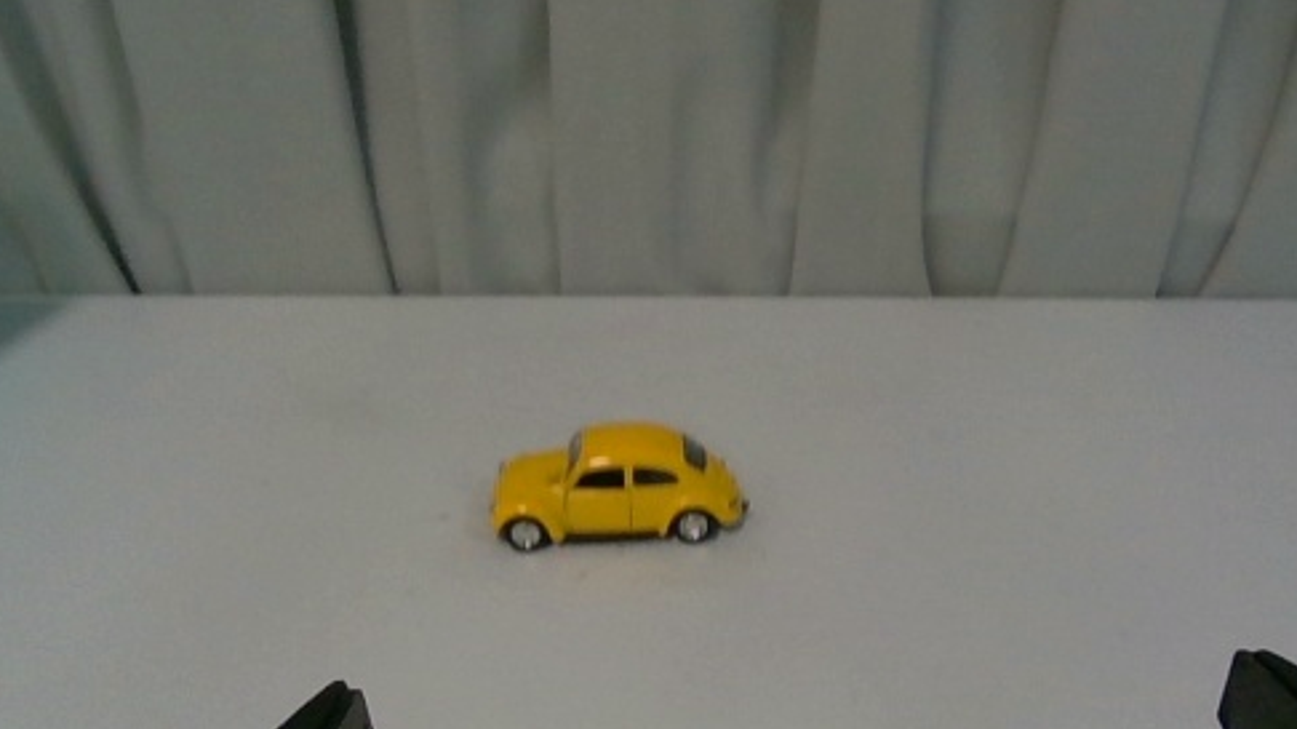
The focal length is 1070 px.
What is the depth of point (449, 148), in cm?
61.0
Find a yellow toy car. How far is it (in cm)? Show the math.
Location: (625, 479)
Edges: (495, 491), (732, 477)
Span in pixels = sqrt((732 - 495)^2 + (491 - 477)^2) = 237 px
Real span: about 10.4 cm
Distance from the camera = focal length * real span / span in pixels = 1070 * 10.4 / 237 = 47.0 cm
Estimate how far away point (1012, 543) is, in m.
0.474
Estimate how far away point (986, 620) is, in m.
0.429
